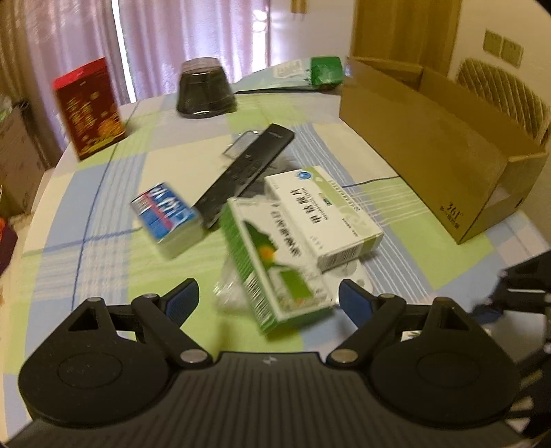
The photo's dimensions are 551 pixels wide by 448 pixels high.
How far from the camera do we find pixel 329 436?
0.115 ft

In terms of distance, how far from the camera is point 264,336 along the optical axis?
0.195m

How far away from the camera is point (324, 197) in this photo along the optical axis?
0.251m

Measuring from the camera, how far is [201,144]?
1.288 feet

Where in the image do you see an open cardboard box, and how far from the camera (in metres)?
(430, 138), 0.259 metres

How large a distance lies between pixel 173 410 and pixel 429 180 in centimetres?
34.4

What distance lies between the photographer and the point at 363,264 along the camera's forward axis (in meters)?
0.242

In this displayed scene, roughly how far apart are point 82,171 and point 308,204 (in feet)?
1.251

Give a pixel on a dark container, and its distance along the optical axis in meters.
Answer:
(205, 88), 0.433 meters

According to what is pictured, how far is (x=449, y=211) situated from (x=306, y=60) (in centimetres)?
49.6

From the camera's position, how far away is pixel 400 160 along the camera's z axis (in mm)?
333

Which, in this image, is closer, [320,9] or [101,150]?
[101,150]

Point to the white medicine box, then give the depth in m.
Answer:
(324,217), 0.232 m

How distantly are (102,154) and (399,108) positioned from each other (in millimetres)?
487

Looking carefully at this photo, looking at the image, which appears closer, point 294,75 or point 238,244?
point 238,244

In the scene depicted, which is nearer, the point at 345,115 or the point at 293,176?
the point at 293,176

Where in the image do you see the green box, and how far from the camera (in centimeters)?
(272,269), 18.4 centimeters

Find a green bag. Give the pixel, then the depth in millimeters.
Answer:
(310,74), 527 millimeters

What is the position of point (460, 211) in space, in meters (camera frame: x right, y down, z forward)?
(0.224, -0.010, 0.241)

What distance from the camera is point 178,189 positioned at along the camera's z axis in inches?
12.52

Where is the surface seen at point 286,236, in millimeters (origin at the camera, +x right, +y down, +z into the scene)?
(14, 14, 215)

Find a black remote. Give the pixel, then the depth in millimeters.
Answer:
(248, 169), 288 millimeters

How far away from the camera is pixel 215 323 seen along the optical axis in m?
0.202
